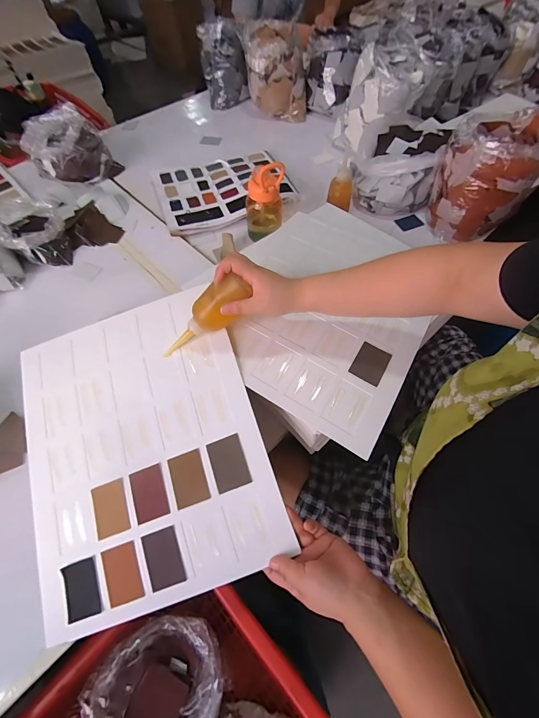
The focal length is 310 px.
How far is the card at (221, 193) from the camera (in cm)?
89.5
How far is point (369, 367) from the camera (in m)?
0.479
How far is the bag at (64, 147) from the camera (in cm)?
92.7
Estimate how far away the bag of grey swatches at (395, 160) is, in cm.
85.0
